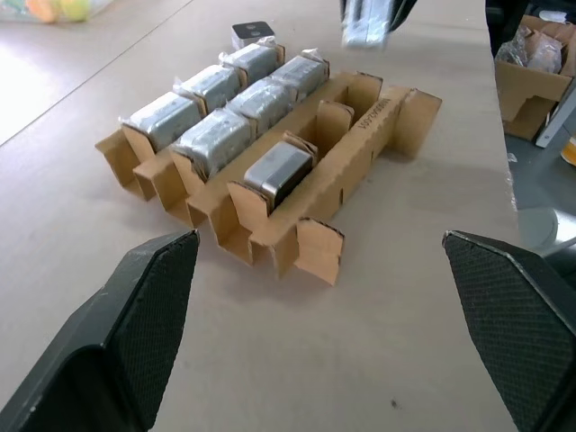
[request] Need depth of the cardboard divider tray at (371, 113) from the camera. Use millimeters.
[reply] Roughly 248 millimeters from the viewpoint.
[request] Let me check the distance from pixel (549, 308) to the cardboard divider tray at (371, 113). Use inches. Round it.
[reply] About 8 inches.
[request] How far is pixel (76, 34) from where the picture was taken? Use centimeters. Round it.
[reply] Approximately 40 centimeters.
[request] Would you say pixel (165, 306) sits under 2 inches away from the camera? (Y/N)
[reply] N.
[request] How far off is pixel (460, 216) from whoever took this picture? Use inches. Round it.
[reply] Approximately 9 inches.
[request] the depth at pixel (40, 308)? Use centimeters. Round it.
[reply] Estimated at 18 centimeters.
